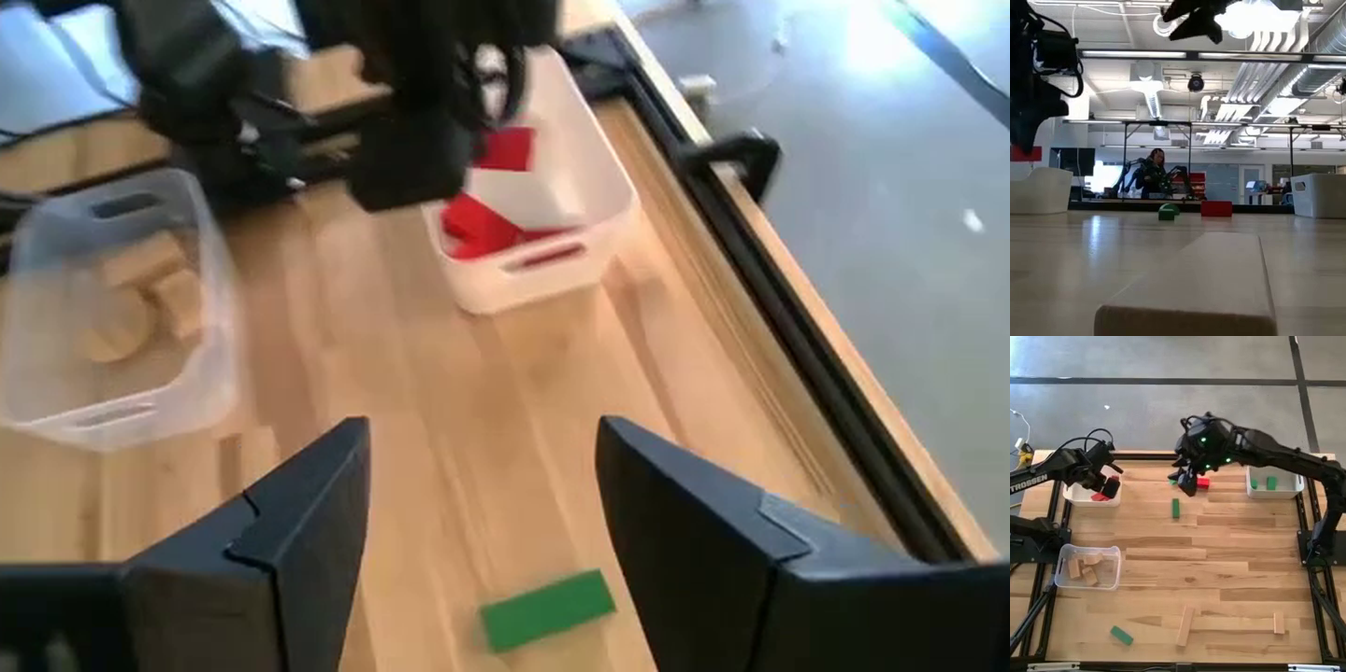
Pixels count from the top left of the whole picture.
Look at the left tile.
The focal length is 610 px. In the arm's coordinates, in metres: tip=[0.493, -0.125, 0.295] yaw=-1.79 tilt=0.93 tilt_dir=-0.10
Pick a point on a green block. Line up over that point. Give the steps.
Green block: pixel (550, 607)
Where the gripper would land: (526, 627)
Error right in the picture ≈ 0.016 m
Error up in the picture ≈ 0.011 m
Picture right, in the arm's axes = (cos(yaw), sin(yaw)) = (cos(-1.79), sin(-1.79)) = (-0.217, -0.976)
Picture up, in the arm's axes = (-sin(yaw), cos(yaw)) = (0.976, -0.217)
Move = error right × picture right + error up × picture up = 0.016 × (-0.217, -0.976) + 0.011 × (0.976, -0.217) = (0.007, -0.018) m
New position = tip + move = (0.493, -0.125) + (0.007, -0.018) = (0.500, -0.143) m
Distance to move = √(0.007² + (-0.018)²) = 0.019 m
Already lined up (within 0.02 m)? 0.019 < 0.02, so yes
